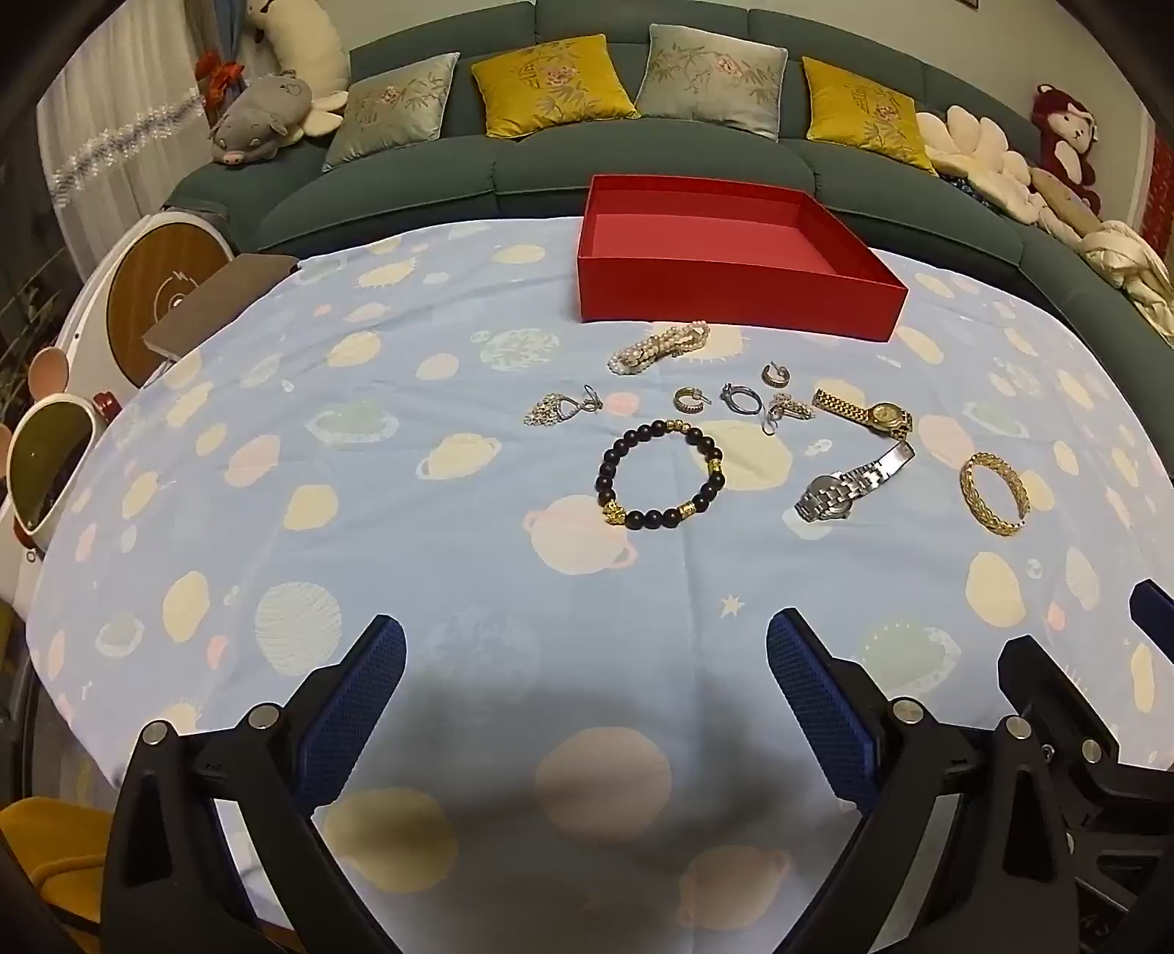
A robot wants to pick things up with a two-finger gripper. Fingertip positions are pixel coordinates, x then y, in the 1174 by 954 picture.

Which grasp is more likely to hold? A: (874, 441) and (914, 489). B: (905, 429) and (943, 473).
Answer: A

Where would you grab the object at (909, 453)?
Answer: [[869, 447], [909, 489]]

